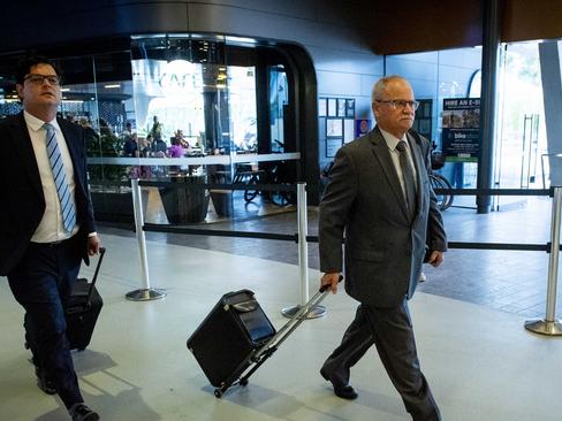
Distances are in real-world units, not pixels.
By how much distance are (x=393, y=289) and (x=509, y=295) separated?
113 inches

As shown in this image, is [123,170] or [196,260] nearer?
[196,260]

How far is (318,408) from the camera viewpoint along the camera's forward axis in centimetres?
278

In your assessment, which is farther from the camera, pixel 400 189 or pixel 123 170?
pixel 123 170

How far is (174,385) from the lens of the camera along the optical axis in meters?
3.09

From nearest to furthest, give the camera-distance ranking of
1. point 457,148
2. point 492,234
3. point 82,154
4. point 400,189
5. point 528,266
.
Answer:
point 400,189, point 82,154, point 528,266, point 492,234, point 457,148

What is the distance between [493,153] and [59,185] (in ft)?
26.6

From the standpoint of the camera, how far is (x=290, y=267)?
5693mm

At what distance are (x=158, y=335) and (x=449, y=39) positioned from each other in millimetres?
7928

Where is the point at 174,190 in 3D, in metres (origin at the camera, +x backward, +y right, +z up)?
(-8.46, -1.69, 0.32)

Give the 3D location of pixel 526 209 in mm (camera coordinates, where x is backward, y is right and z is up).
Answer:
(-9588, 4323, 10)

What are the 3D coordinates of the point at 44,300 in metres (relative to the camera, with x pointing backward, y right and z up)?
(-2.49, -1.11, -0.42)

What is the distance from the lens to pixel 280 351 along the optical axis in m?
3.51

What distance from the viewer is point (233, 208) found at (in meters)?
9.08

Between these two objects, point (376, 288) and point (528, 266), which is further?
point (528, 266)

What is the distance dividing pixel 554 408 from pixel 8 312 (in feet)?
13.2

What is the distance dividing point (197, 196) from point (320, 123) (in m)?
2.85

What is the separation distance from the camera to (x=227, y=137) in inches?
336

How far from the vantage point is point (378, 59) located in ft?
35.5

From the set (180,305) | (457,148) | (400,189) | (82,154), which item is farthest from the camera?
(457,148)

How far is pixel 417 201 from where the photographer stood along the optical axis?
233 centimetres

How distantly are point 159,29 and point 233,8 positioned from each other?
47.7 inches

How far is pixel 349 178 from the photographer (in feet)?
7.55
